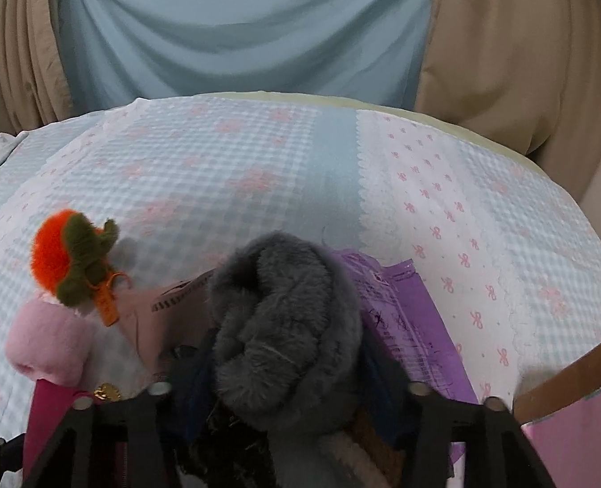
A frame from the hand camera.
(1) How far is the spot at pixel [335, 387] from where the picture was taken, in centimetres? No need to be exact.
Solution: 9 cm
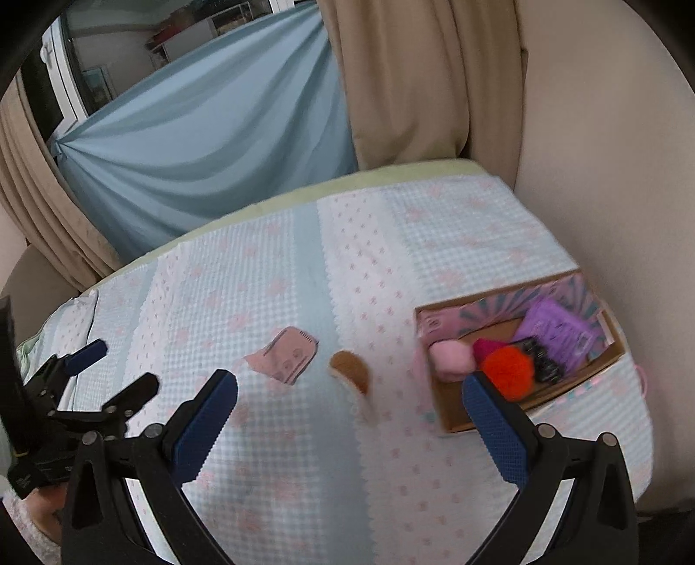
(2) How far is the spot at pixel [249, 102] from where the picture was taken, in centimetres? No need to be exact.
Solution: 65 cm
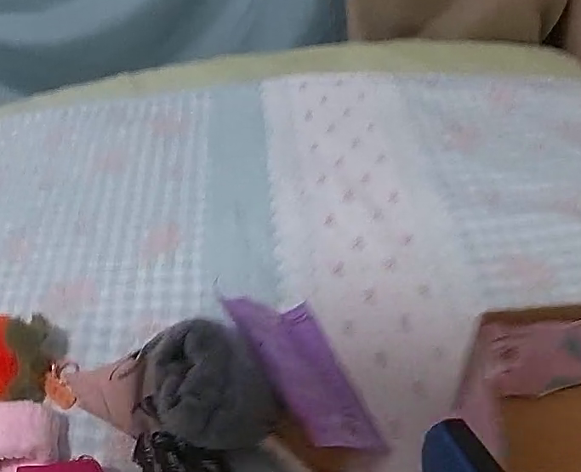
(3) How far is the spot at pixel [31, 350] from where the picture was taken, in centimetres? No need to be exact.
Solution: 36 cm
